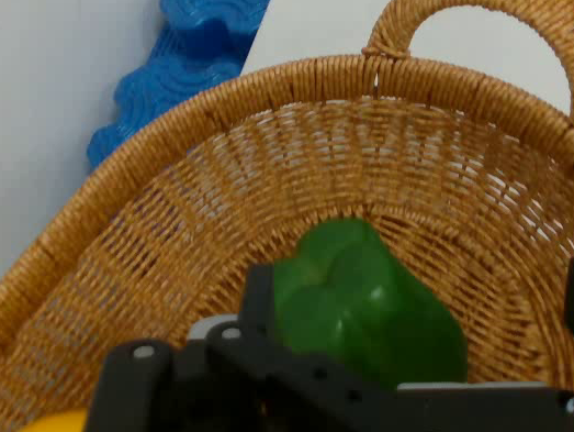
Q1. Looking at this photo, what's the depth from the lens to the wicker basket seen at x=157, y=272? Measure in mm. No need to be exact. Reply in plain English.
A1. Depth: 324 millimeters.

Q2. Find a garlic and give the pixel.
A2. The camera can't see the garlic from here.

